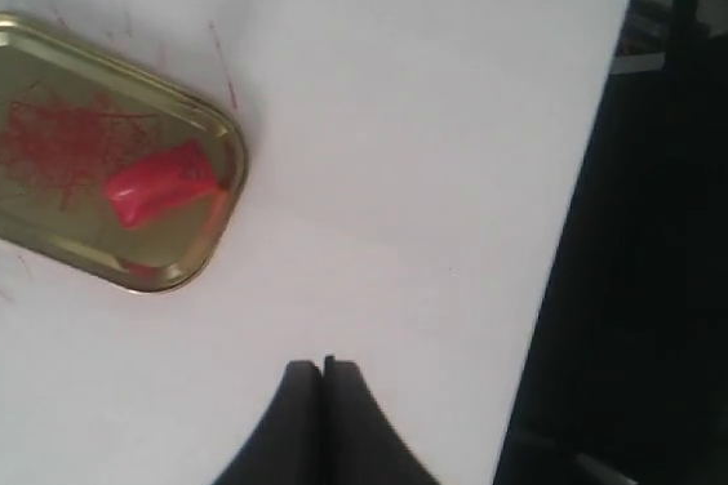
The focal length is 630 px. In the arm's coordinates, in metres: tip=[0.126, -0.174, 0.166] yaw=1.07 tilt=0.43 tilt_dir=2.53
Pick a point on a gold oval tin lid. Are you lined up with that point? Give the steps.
Gold oval tin lid: at (23, 118)
Where the gripper would land: (297, 335)
Error right in the picture ≈ -0.115 m
Error up in the picture ≈ 0.091 m
Picture right, in the arm's axes = (cos(yaw), sin(yaw)) = (cos(1.07), sin(1.07)) = (0.480, 0.877)
Picture up, in the arm's axes = (-sin(yaw), cos(yaw)) = (-0.877, 0.480)
Move = error right · picture right + error up · picture up = -0.115 · (0.480, 0.877) + 0.091 · (-0.877, 0.480) = (-0.135, -0.057) m
Target = tip + move = (0.126, -0.174) + (-0.135, -0.057) = (-0.009, -0.231) m
Length of the move = √((-0.135)² + (-0.057)²) = 0.147 m
Lined up (within 0.02 m)? 0.147 ≥ 0.02, so no
